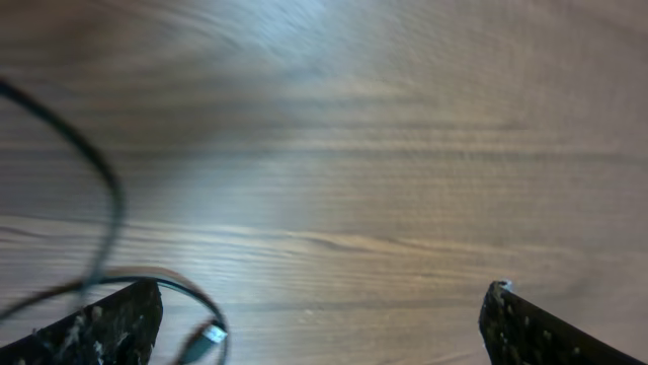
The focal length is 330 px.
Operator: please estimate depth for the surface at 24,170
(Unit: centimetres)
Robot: 17.8 centimetres
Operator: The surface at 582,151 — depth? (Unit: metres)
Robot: 0.321 metres
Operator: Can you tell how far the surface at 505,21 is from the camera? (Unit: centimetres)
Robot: 23.3 centimetres
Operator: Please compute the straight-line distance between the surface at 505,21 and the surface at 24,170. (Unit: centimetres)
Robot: 31.8 centimetres
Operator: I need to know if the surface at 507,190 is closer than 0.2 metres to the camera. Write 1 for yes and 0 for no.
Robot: 0
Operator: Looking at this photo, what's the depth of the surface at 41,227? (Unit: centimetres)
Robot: 19.4 centimetres
